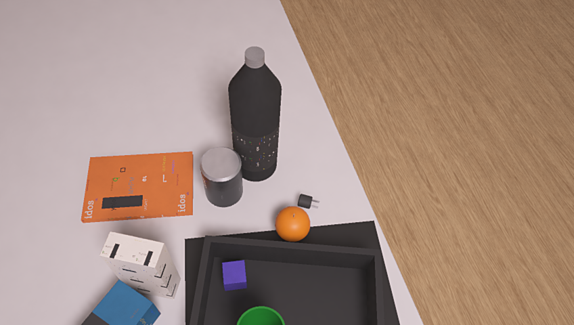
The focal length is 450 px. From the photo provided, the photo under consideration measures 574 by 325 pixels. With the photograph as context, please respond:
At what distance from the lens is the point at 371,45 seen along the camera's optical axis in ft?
7.46

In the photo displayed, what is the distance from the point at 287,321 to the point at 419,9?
213.8 cm

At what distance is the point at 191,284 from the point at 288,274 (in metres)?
0.17

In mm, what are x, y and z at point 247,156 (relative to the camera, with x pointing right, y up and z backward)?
(-74, 11, -834)

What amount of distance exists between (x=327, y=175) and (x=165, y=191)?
1.074ft

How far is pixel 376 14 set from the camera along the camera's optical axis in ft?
7.88

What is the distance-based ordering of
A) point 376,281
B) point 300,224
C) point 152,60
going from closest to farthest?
point 376,281
point 300,224
point 152,60

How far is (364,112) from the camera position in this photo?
6.688 feet

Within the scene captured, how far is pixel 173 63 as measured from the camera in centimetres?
106.8

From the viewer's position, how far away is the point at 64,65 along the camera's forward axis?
1047 mm

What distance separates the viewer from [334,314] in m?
0.77

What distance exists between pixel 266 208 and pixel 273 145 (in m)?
0.13

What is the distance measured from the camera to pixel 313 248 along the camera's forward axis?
75.8 centimetres

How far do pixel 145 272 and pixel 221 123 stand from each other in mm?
408

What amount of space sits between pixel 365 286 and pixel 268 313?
21.9 centimetres

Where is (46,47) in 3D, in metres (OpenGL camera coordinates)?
(-0.576, 0.275, -1.074)

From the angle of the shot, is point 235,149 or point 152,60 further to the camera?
point 152,60

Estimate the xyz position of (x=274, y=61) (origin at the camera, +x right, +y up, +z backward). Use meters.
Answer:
(-0.030, 0.246, -1.090)

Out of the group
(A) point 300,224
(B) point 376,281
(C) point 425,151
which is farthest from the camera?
(C) point 425,151

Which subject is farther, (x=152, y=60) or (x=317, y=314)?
(x=152, y=60)

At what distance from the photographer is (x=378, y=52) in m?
2.25

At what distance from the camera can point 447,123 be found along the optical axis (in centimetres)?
203.1
